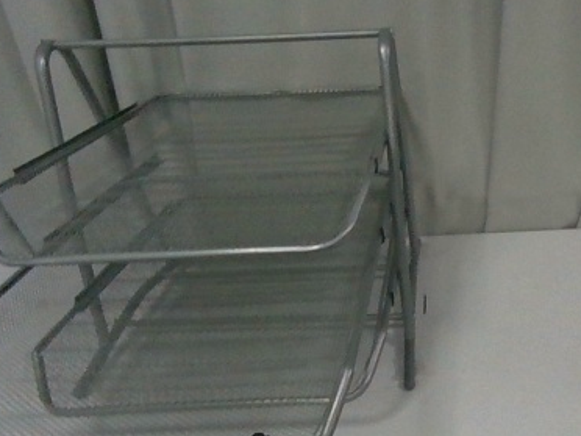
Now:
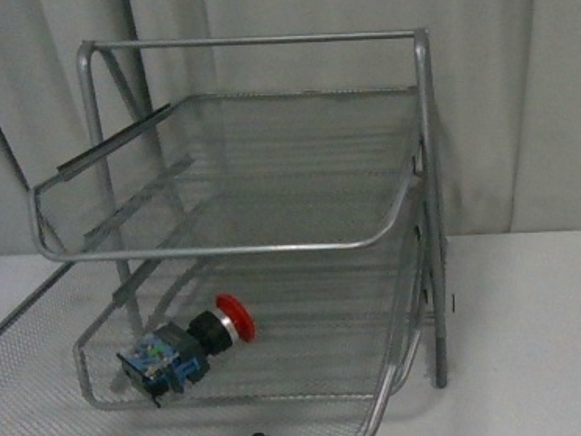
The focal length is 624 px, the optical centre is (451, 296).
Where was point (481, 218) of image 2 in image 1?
[455, 217]
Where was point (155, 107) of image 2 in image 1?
[121, 106]
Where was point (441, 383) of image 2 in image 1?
[408, 386]
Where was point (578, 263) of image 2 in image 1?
[552, 263]
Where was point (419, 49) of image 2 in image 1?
[384, 49]
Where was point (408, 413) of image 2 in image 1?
[373, 416]
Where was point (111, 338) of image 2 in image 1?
[74, 342]
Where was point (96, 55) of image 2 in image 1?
[55, 55]
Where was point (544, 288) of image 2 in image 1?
[516, 288]
